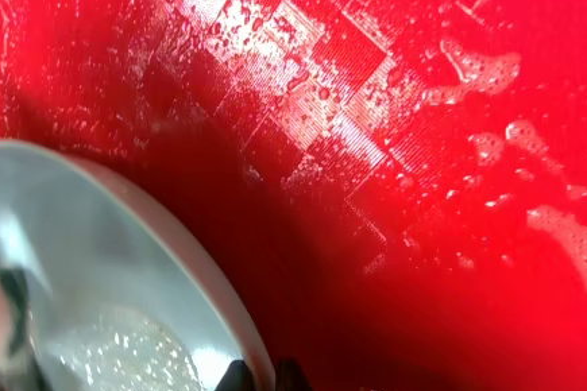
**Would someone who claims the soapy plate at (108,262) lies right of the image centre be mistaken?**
yes

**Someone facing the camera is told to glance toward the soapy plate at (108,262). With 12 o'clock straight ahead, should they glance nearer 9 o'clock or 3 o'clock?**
3 o'clock

